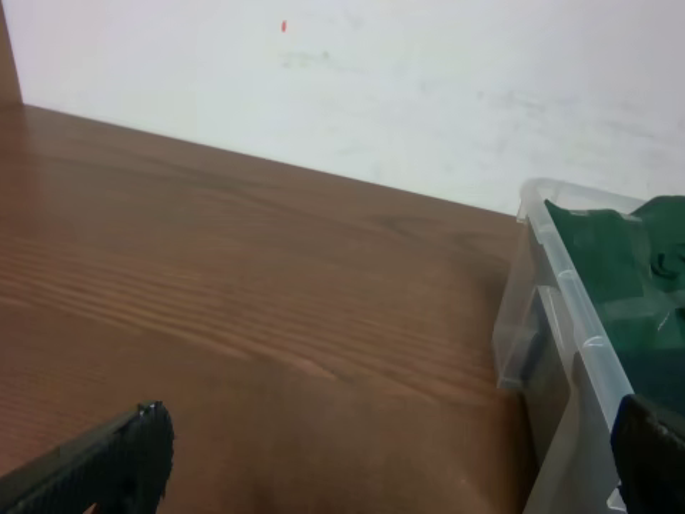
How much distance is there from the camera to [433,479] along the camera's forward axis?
26.7cm

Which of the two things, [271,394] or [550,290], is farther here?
[271,394]

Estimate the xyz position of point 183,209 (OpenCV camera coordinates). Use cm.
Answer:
(-16.0, -4.8, 48.4)

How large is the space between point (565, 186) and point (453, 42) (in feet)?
0.868

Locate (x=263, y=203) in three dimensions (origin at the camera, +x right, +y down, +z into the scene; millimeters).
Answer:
(-86, -59, 520)

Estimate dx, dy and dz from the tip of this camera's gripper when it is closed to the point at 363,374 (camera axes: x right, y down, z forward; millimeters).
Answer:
(8, 50, 235)

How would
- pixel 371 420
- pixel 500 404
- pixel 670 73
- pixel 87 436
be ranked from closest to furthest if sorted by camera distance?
pixel 87 436, pixel 371 420, pixel 500 404, pixel 670 73

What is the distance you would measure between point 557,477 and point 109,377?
0.266 m

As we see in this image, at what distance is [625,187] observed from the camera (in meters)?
0.547

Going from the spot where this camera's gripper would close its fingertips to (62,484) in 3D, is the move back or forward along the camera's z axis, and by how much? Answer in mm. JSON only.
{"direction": "back", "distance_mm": 23}

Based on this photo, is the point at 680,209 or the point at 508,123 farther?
the point at 508,123

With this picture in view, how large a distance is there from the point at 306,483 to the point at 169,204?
33.1 cm

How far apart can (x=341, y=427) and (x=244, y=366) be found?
80 millimetres

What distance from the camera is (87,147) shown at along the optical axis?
570 millimetres

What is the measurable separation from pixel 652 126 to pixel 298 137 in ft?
1.398

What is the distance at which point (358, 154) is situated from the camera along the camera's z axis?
59.7 centimetres

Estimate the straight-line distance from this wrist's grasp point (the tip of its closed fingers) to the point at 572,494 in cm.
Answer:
16.6

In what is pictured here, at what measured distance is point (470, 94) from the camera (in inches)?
20.96

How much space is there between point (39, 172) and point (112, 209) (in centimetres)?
10.8

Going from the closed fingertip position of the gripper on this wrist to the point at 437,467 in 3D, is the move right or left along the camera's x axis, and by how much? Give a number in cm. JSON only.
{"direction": "right", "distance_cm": 5.0}

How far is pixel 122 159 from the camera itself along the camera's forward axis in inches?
22.02

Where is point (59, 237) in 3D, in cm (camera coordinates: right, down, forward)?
(-24.0, -1.6, 41.4)

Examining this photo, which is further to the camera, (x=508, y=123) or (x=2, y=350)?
(x=508, y=123)

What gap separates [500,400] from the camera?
326 mm

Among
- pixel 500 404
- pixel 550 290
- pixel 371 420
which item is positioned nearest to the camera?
pixel 550 290

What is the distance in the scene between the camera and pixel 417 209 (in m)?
0.571

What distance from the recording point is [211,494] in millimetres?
245
